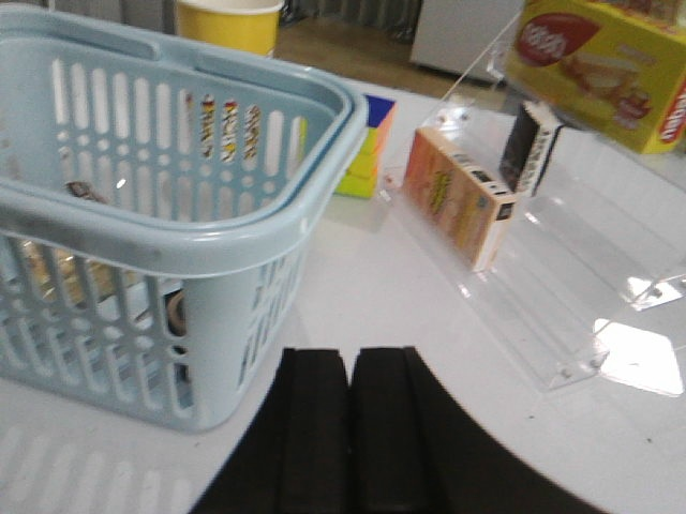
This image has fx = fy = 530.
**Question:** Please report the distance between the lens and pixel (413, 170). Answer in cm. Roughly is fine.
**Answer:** about 60 centimetres

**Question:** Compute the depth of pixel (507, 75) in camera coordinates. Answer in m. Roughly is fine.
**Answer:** about 0.57 metres

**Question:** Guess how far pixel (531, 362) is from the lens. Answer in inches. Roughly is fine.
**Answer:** about 17 inches

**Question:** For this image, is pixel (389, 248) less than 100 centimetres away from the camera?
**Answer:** yes

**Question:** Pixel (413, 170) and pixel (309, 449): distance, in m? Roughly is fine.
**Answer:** about 0.53 metres

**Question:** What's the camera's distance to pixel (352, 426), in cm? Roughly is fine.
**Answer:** about 9 centimetres

